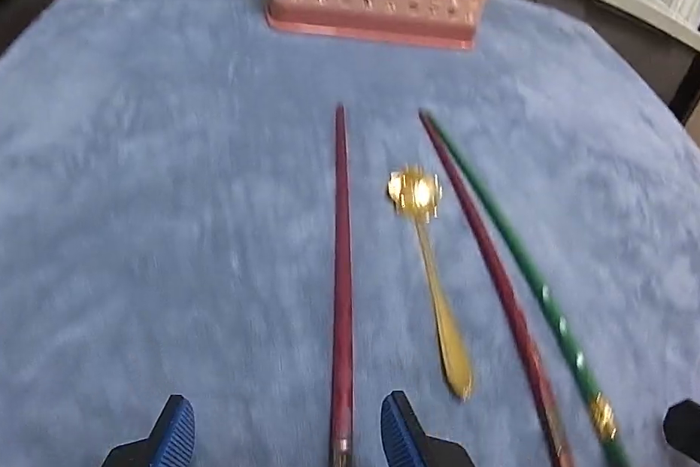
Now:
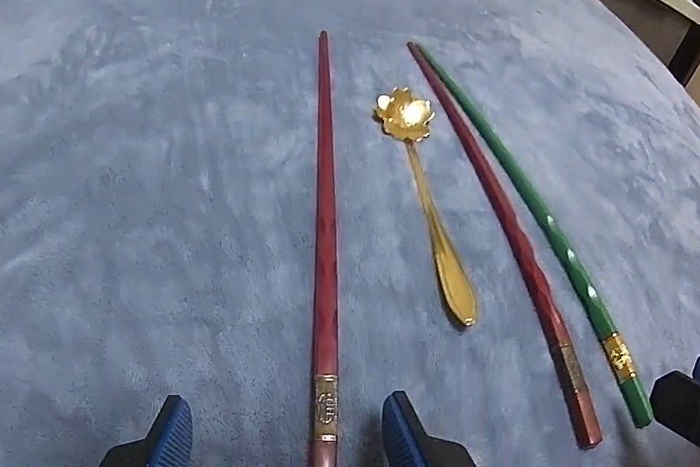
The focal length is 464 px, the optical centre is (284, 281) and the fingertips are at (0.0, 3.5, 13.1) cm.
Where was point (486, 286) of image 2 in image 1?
[483, 358]
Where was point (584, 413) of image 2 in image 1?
out of view
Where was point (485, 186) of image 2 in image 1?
[486, 261]
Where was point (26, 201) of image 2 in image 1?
[70, 275]
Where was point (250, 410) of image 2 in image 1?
out of view
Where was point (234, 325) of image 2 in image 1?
[264, 398]
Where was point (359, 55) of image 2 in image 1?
[373, 128]
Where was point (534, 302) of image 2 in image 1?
[526, 371]
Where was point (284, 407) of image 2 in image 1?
out of view
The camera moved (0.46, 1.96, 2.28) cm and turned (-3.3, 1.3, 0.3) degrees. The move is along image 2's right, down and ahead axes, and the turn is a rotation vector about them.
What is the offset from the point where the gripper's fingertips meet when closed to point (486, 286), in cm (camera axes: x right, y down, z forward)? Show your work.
Match in image 1: (483, 358)
Lens distortion: too large to triangulate
Depth by eye ≈ 16.2 cm
Right of the camera ≈ 7.6 cm
Down from the camera ≈ 0.2 cm
Offset = (right, down, depth) − fingertips = (7.6, 0.2, 16.2) − (0.0, 3.5, 13.1) = (7.6, -3.3, 3.1) cm
Between the fingers? no
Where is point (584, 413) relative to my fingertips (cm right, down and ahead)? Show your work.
Match in image 1: out of view, so can't triangulate
Depth by eye ≈ 13.2 cm
Right of the camera ≈ 10.4 cm
Down from the camera ≈ 4.6 cm
Offset = (right, down, depth) − fingertips = (10.4, 4.6, 13.2) − (0.0, 3.5, 13.1) = (10.4, 1.1, 0.1) cm
Between the fingers? no
